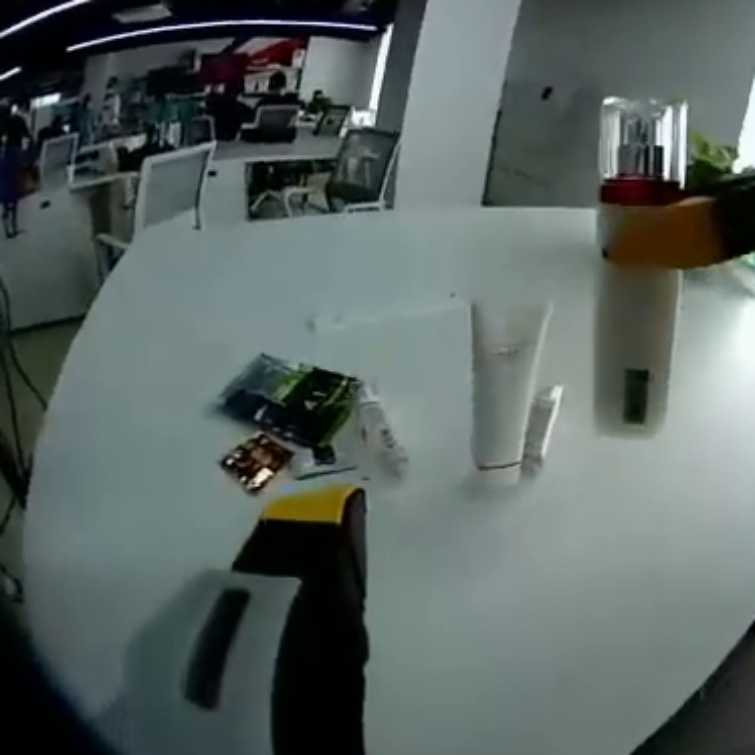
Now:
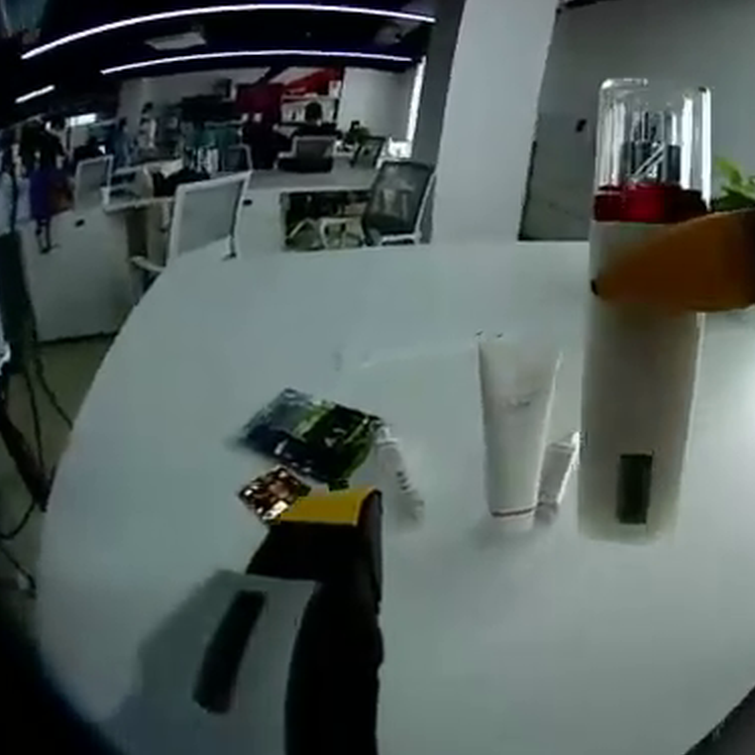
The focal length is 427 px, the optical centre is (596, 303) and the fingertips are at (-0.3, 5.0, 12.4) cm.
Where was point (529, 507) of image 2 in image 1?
[515, 461]
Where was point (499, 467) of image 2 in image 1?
[489, 417]
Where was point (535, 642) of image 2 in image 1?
[529, 595]
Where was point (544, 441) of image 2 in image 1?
[530, 392]
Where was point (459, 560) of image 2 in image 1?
[446, 513]
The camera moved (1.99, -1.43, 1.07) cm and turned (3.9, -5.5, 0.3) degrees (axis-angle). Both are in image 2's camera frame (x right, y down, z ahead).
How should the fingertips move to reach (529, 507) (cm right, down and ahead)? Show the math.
In image 1: (515, 461)
Lens distortion: large, but it has little effect on this depth
Without the rotation = (515, 461) rotated by (-3.9, 5.5, -0.3) degrees = (556, 493)
Shift in x = 556 − 529 = 27 px
Pixels from centre = 556 − 596 = -40 px
Depth = (focal length × move right − pixels from centre × move ahead) ÷ shift = (427 × 1.99 − (-40) × 1.07) ÷ 27 = (849.73 − (-42.8)) ÷ 27 = 892.53 ÷ 27 = 33.1 cm
Right of the camera ≈ -5.6 cm
Down from the camera ≈ 17.4 cm
Offset = (right, down, depth) − fingertips = (-5.6, 17.4, 33.1) − (-0.3, 5.0, 12.4) = (-5.3, 12.4, 20.7) cm
Between the fingers? no
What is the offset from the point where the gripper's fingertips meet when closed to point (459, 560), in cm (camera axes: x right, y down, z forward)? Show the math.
In image 1: (446, 513)
Lens distortion: too large to triangulate
Depth ≈ 29.2 cm
Right of the camera ≈ -11.3 cm
Down from the camera ≈ 21.2 cm
Offset = (right, down, depth) − fingertips = (-11.3, 21.2, 29.2) − (-0.3, 5.0, 12.4) = (-11.0, 16.2, 16.8) cm
Between the fingers? no
